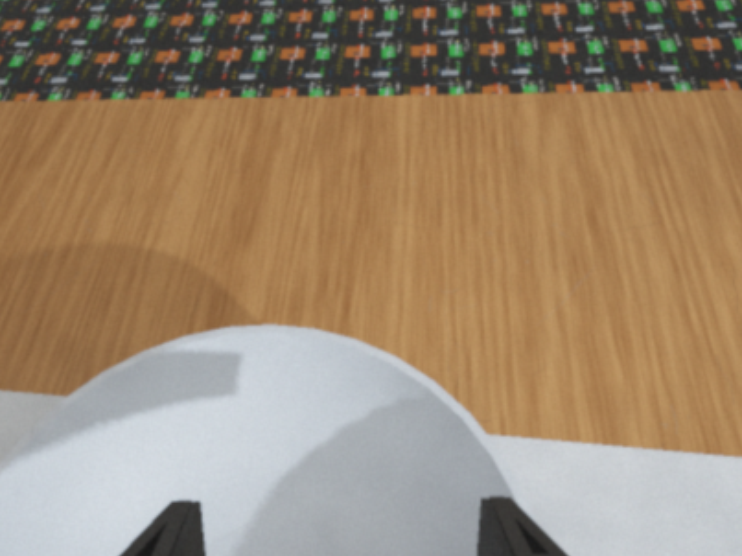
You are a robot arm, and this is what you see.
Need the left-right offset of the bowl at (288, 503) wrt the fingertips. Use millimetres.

left: 20 mm

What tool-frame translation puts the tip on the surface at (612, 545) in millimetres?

right: 100 mm, down: 56 mm, forward: 63 mm

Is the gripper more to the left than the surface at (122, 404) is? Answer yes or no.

no

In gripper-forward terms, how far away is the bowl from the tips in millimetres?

79 mm

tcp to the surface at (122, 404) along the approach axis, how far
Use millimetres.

76 mm

